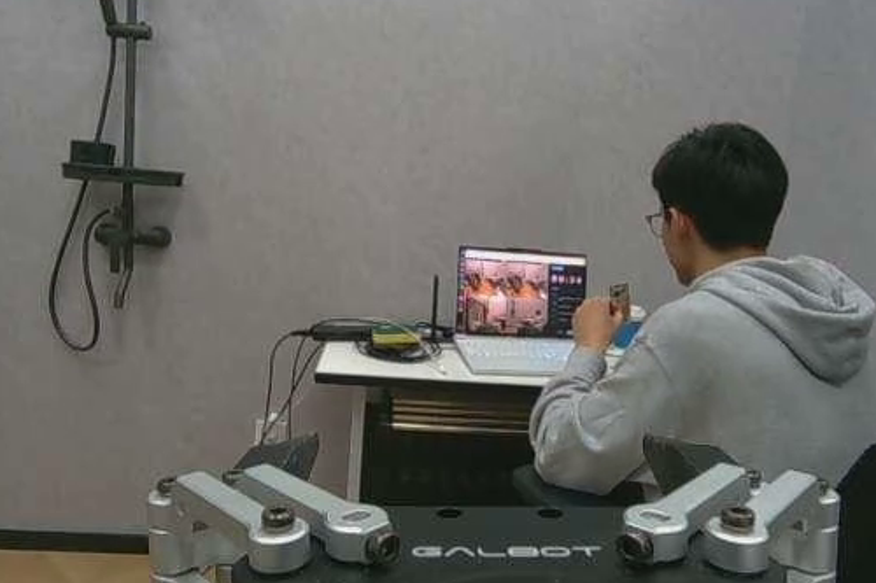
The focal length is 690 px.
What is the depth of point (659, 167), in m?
1.115
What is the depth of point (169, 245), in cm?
191.8
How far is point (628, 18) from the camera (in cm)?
191.6
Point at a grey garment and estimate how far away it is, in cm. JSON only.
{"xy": [750, 368], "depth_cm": 93.1}
